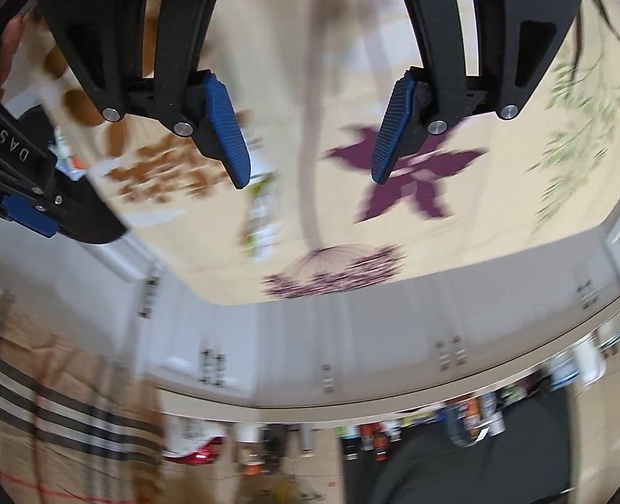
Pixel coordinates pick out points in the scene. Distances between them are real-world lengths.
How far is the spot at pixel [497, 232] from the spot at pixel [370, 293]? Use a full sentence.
The segment joining the spot at pixel [497, 232] and the spot at pixel [370, 293] has a length of 0.842 m.
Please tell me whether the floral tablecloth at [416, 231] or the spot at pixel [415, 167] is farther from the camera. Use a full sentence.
Out of the floral tablecloth at [416, 231] and the spot at pixel [415, 167], the one further from the camera is the floral tablecloth at [416, 231].
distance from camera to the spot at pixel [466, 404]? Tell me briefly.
The spot at pixel [466, 404] sits 1.082 m from the camera.
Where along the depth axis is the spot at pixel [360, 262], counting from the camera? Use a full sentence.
Looking through the camera, the spot at pixel [360, 262] is about 0.297 m away.
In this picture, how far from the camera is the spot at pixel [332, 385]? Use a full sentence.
The distance from the camera to the spot at pixel [332, 385] is 0.904 m.
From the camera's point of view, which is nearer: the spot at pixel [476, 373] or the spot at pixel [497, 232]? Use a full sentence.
Of the spot at pixel [476, 373] and the spot at pixel [497, 232], the one in front from the camera's view is the spot at pixel [497, 232].
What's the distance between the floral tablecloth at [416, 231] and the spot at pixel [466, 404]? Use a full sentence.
Taking depth into account, the floral tablecloth at [416, 231] and the spot at pixel [466, 404] are 1.425 m apart.
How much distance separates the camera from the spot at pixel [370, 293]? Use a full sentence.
The distance from the camera to the spot at pixel [370, 293] is 1.085 m.
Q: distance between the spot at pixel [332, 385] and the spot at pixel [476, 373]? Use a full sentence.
From the spot at pixel [332, 385] to the spot at pixel [476, 373] it is 0.549 m.
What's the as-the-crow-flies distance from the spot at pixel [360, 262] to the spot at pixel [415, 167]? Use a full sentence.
The estimated distance from the spot at pixel [415, 167] to the spot at pixel [360, 262] is 0.134 m.
